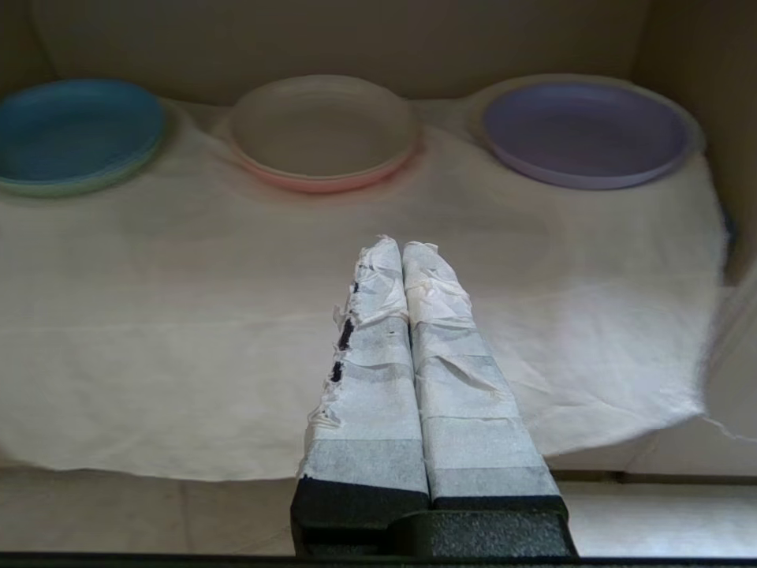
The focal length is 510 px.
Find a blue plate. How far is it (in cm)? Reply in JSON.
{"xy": [68, 136], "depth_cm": 57.3}
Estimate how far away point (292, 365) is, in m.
0.46
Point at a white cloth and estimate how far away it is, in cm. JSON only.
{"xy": [148, 290], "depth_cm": 46.0}
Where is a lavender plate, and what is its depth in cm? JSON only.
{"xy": [590, 136], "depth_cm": 54.5}
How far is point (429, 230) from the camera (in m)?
0.48
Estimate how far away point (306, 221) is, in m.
0.48
